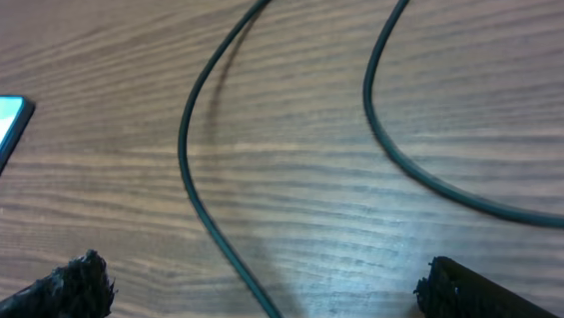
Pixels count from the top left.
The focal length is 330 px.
true distance the spot at (188,70) to the spot at (147,86) (inches)	1.3
the spot at (78,277) depth value (inches)	3.1
the spot at (188,70) camera depth (inches)	8.8
closest between the spot at (496,54) and the spot at (147,86)	spot at (496,54)
the spot at (491,151) depth estimate (inches)	5.9
distance camera to the spot at (427,111) (inches)	6.5
the spot at (65,216) distance from lens (inches)	8.0
